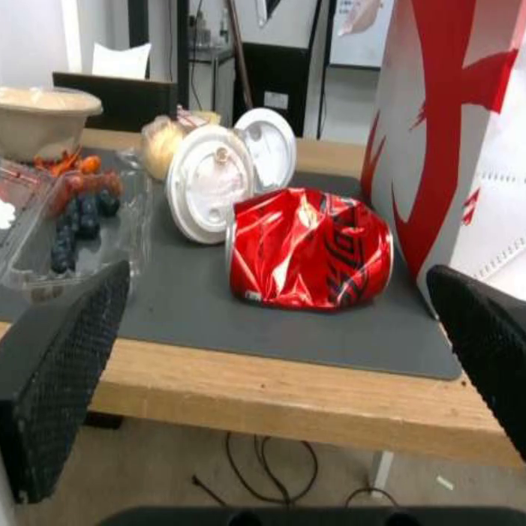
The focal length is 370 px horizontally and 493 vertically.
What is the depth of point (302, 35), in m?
2.460
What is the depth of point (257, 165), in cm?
47.0
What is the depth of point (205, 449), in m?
1.120
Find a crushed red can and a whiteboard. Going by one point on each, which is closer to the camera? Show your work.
Crushed red can: pixel (304, 247), depth ~ 30.7 cm
Whiteboard: pixel (351, 50), depth ~ 229.7 cm
Depths: 30.7 < 229.7
Answer: crushed red can
